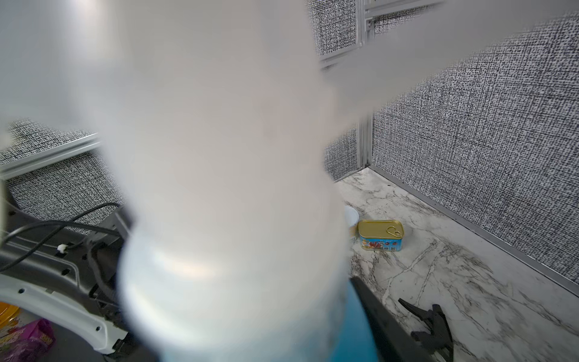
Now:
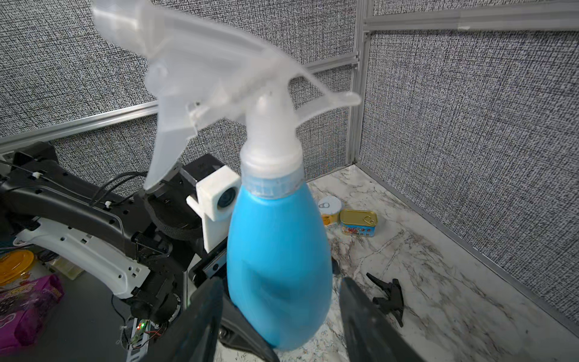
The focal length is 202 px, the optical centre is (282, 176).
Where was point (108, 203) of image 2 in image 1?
[62, 247]
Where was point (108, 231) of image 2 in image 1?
[62, 284]
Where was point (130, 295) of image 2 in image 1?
[112, 350]
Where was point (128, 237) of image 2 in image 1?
[86, 292]
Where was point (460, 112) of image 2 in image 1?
[495, 94]
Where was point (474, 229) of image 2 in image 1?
[527, 233]
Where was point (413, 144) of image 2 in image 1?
[436, 138]
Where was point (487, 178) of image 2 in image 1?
[539, 170]
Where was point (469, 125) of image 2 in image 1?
[509, 107]
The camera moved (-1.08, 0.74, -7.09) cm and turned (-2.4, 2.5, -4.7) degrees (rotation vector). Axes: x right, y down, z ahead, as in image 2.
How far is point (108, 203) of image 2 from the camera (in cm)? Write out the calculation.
Match in image 1: (62, 247)
Lens distortion: small
Corrected for the turn = (62, 247) rotated by (2.4, -2.5, 4.7) degrees = (40, 222)
Shift in x = 40 − 108 = -68 px
Pixels from centre = 40 − 282 = -242 px
Depth = (focal length × move right − pixels from centre × move ahead) ÷ shift = (202 × (-1.08) − (-242) × (-7.09)) ÷ (-68) = (-218.16 − 1715.78) ÷ (-68) = -1933.94 ÷ (-68) = 28.4 cm
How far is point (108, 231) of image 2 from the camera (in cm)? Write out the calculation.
Match in image 1: (62, 284)
Lens distortion: small, but non-square pixels can throw off triangulation
Depth by eye ≈ 28.0 cm
